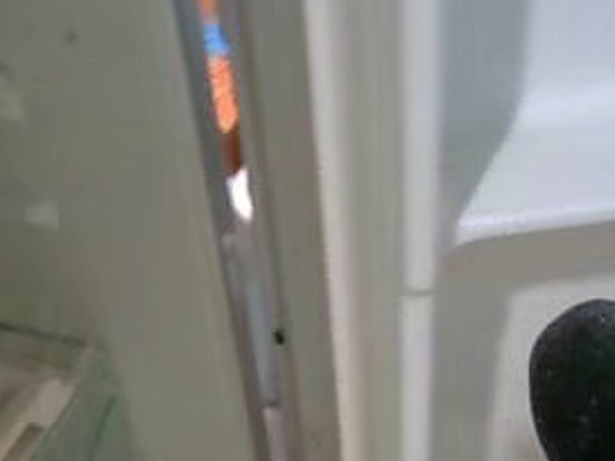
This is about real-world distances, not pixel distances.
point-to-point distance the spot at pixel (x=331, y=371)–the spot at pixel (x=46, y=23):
219 millimeters
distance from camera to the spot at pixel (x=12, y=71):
409 millimeters
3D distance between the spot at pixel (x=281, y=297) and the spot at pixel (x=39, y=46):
163 millimeters
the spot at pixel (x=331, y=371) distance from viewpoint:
470 millimeters
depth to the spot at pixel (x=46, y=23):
389 millimeters
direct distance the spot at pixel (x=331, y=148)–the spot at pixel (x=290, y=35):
46 millimeters
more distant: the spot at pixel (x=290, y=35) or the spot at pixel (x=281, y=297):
the spot at pixel (x=281, y=297)
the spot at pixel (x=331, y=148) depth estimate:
363 millimeters
